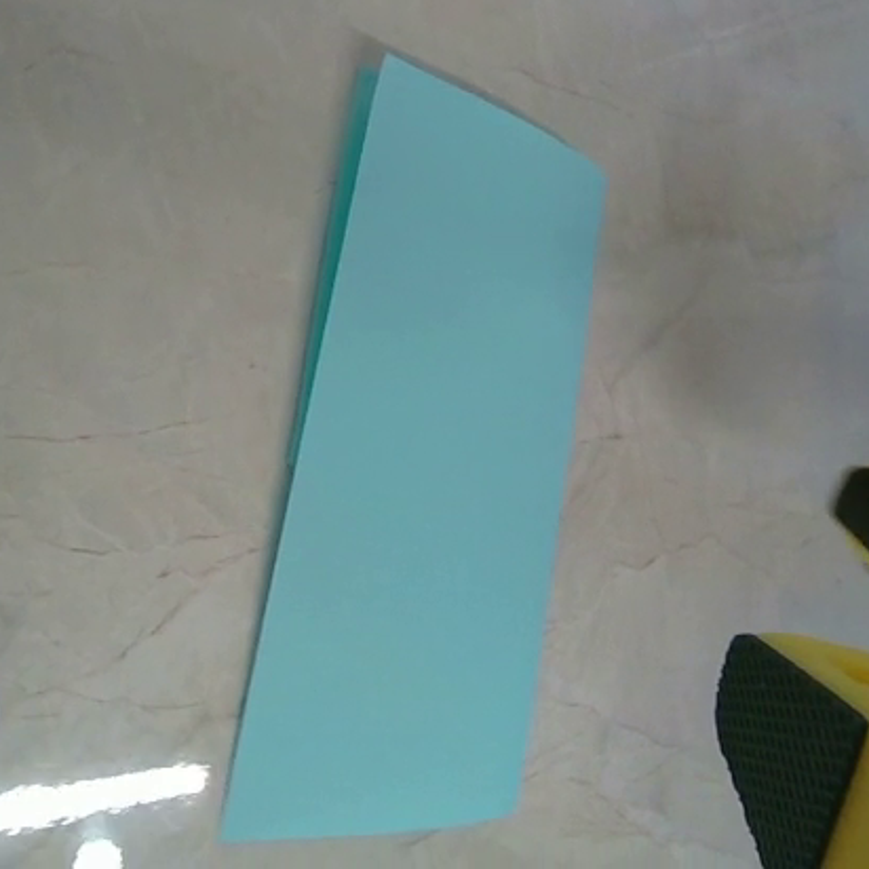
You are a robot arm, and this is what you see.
Query: How far is it from the fingertips to the thin turquoise paper sheet @ (401,638)? A rough figure will do.
Result: Roughly 14 cm.
